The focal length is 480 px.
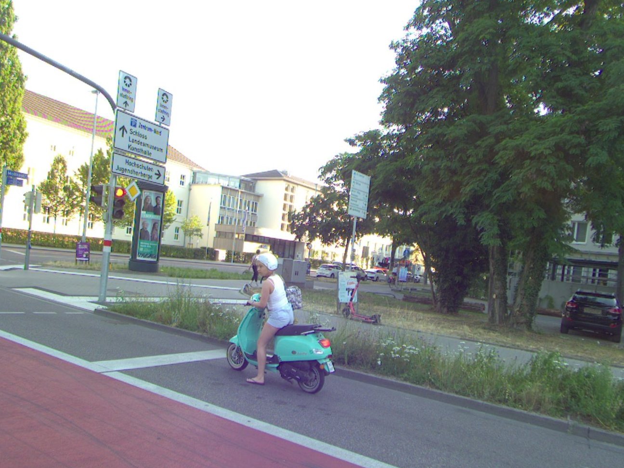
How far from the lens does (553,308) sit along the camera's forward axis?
108ft

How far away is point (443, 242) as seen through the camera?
2048 centimetres

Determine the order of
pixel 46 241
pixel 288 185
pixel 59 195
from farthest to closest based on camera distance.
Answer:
pixel 288 185, pixel 59 195, pixel 46 241

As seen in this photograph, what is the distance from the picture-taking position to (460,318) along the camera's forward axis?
18.4 meters

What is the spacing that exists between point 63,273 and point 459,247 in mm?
16569

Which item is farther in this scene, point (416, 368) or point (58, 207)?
point (58, 207)

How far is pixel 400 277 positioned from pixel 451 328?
20279 millimetres

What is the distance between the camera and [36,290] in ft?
43.0

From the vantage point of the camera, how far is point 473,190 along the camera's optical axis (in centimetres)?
1419

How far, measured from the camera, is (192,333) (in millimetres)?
9140

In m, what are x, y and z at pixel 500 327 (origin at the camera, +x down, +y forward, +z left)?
(2.99, 15.96, -6.16)

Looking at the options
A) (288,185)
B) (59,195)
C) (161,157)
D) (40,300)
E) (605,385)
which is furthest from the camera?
(288,185)

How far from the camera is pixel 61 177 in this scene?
1766 inches

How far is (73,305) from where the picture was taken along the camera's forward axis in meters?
11.3

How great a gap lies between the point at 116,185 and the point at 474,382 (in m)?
46.4

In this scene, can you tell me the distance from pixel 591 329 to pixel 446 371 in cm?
1219

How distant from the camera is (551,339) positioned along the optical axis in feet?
48.3

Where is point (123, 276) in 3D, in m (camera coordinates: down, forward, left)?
(1.86, 21.08, 8.62)

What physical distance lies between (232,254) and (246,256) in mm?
2846

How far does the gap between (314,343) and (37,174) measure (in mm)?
57286

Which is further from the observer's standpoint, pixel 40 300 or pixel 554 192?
pixel 554 192

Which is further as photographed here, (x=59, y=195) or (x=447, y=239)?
(x=59, y=195)

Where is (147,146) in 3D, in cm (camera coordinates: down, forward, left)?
(-231, 1296, 454)
